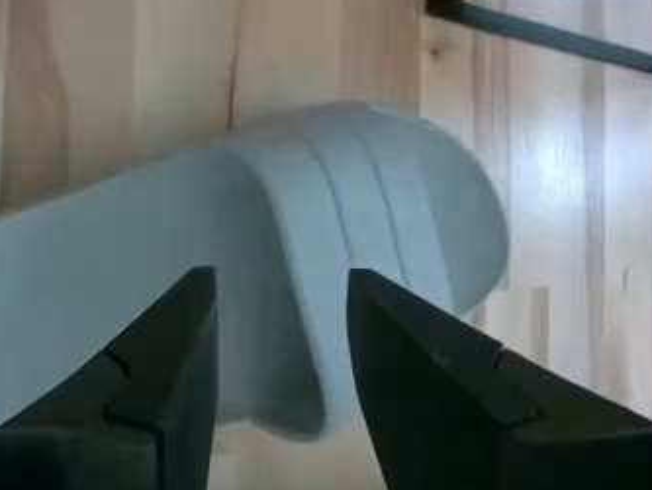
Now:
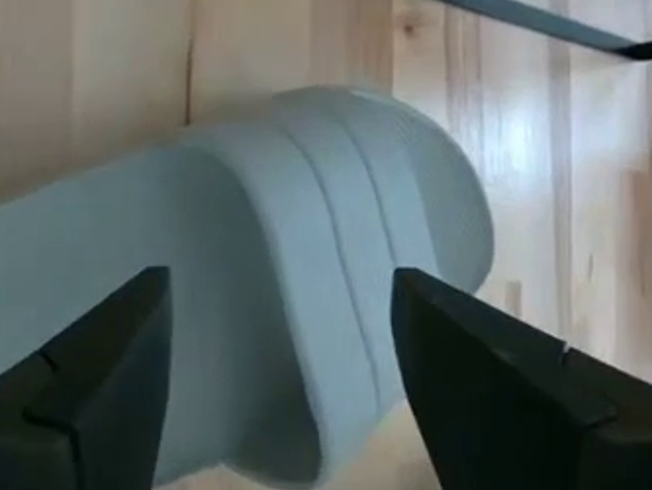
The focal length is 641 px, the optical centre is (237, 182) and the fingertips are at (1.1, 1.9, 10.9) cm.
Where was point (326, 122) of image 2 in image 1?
[341, 133]
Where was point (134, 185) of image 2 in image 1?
[176, 181]
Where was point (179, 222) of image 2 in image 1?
[212, 216]
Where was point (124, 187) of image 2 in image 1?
[168, 183]
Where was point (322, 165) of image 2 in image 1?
[334, 172]
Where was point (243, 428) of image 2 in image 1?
[263, 391]
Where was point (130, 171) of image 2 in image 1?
[174, 169]
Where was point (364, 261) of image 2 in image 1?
[370, 258]
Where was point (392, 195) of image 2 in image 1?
[401, 201]
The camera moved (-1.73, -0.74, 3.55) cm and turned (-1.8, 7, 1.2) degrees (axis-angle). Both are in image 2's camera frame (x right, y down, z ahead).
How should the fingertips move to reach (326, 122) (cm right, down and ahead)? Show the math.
In image 1: (341, 133)
Lens distortion: small
With the camera's turn undone = (341, 133) rotated by (1.8, -7, -1.2) degrees = (261, 112)
Disparity in x = 261 - 326 = -65 px
Pixels from centre = 261 - 237 = 24 px
Depth = (focal length * move right - pixels from centre * move ahead) / disparity = (641 * (-1.73) - 24 * 3.55) / (-65) = (-1108.93 - 85.2) / (-65) = -1194.13 / (-65) = 18.4 cm
Right of the camera = (x - centre x) * depth / focal length = (326 - 237) * 18.4 / 641 = 2.6 cm
Down from the camera = (y - centre y) * depth / focal length = (122 - 182) * 18.4 / 641 = -1.7 cm
From the fingertips = (right, down, depth) - fingertips = (2.6, -1.7, 18.4) - (1.1, 1.9, 10.9) = (1.5, -3.6, 7.5) cm
Is that point where the fingertips would close? no
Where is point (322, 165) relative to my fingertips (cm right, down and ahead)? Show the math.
In image 1: (334, 172)
Lens distortion: small
With the camera's turn undone = (334, 172) rotated by (1.8, -7, -1.2) degrees = (255, 151)
Disparity in x = 255 - 322 = -67 px
Pixels from centre = 255 - 237 = 18 px
Depth = (focal length * move right - pixels from centre * move ahead) / disparity = (641 * (-1.73) - 18 * 3.55) / (-67) = (-1108.93 - 63.9) / (-67) = -1172.83 / (-67) = 17.5 cm
Right of the camera = (x - centre x) * depth / focal length = (322 - 237) * 17.5 / 641 = 2.3 cm
Down from the camera = (y - centre y) * depth / focal length = (165 - 182) * 17.5 / 641 = -0.5 cm
From the fingertips = (right, down, depth) - fingertips = (2.3, -0.5, 17.5) - (1.1, 1.9, 10.9) = (1.2, -2.4, 6.6) cm
Is that point where the fingertips would close? no
